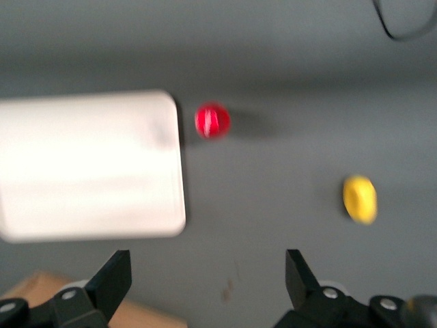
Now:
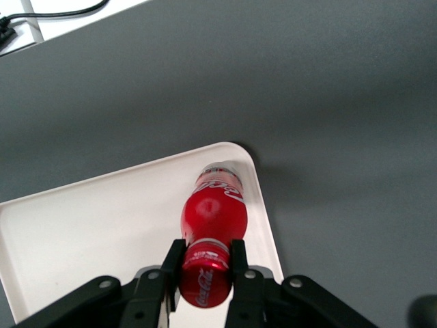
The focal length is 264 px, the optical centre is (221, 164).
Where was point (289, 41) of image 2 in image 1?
[213, 42]
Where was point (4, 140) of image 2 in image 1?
[0, 59]
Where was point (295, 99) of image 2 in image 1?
[210, 79]
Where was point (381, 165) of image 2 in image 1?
[252, 131]
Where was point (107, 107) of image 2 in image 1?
[85, 55]
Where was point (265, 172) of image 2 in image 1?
[182, 121]
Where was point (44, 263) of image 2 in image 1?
[18, 155]
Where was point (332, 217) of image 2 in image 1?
[218, 158]
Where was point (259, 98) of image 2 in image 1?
[188, 73]
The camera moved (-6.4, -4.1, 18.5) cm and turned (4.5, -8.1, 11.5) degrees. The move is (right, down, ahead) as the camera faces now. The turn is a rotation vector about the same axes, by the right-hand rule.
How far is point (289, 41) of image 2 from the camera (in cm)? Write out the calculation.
In image 1: (213, 42)
Lens distortion: small
Without the rotation = (213, 42) rotated by (-4.5, 8.1, -11.5) degrees = (228, 66)
Parallax in x = 228 − 289 = -61 px
Pixels from centre = 228 − 221 = 7 px
Depth = (focal length × move right − pixels from centre × move ahead) ÷ parallax = (264 × (-6.4) − 7 × 18.5) ÷ (-61) = (-1689.6 − 129.5) ÷ (-61) = -1819.1 ÷ (-61) = 29.8 cm
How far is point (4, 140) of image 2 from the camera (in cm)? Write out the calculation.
In image 1: (0, 59)
Lens distortion: small
Without the rotation = (0, 59) rotated by (-4.5, 8.1, -11.5) degrees = (48, 128)
Parallax in x = 48 − 4 = 44 px
Pixels from centre = 48 − 221 = -173 px
Depth = (focal length × move right − pixels from centre × move ahead) ÷ parallax = (264 × (-6.4) − (-173) × 18.5) ÷ 44 = (-1689.6 − (-3200.5)) ÷ 44 = 1510.9 ÷ 44 = 34.3 cm
